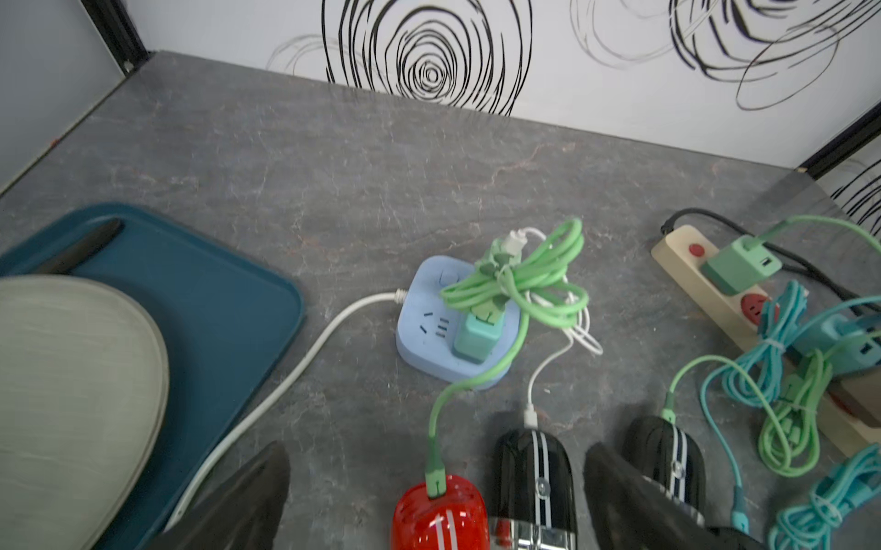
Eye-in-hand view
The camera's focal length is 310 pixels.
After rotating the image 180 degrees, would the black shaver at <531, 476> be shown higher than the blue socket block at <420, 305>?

Yes.

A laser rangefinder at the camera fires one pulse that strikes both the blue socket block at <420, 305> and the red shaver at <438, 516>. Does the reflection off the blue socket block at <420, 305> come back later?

Yes.

